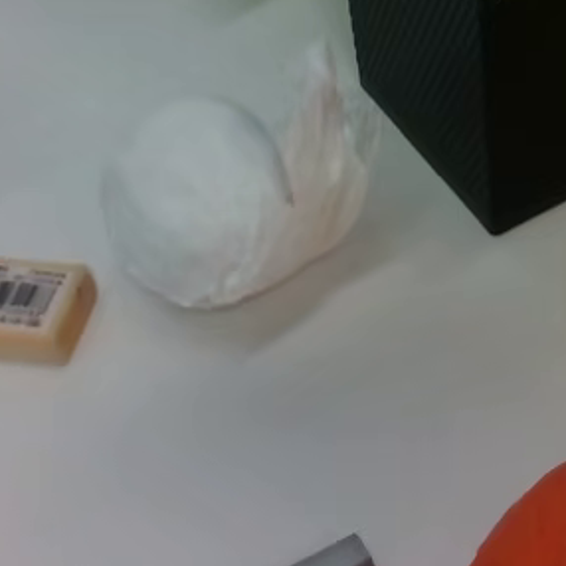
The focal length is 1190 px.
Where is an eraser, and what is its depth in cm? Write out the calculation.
Location: (10, 311)
Edges: (8, 358), (17, 260)
Size in the image = √((17 - 8)² + (358 - 260)²) = 98 px
Physical size ≈ 2.4 cm
Depth = focal length × physical size / size in the image = 1190 × 2.4 / 98 = 29.1 cm
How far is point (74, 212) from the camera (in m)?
0.32
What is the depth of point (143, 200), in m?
0.27
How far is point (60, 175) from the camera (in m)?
0.33
